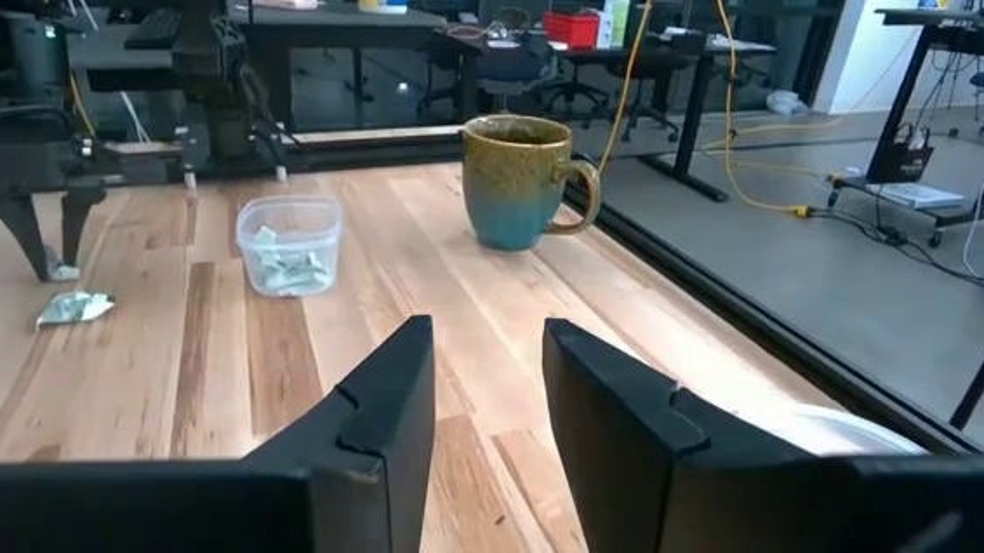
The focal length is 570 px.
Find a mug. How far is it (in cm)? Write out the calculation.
Location: (520, 164)
Edges: (463, 182), (598, 182)
Span in pixels = 598 − 463 = 135 px
Physical span ≈ 12.1 cm
Depth = focal length × physical span / span in pixels = 570 × 12.1 / 135 = 51.1 cm
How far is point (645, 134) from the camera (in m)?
3.860
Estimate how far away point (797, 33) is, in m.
4.308
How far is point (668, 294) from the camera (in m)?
0.484
